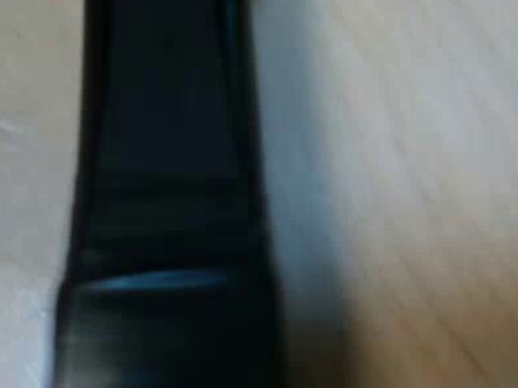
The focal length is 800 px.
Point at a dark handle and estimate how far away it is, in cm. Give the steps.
Pixel: (168, 333)
Opposite edges: (75, 199), (260, 199)
Size in the image = 260 − 75 = 185 px
Physical size ≈ 2.2 cm
Distance = focal length × physical size / size in the image = 800 × 2.2 / 185 = 9.5 cm
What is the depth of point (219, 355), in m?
0.09
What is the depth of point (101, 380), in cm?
8.8
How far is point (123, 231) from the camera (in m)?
0.09
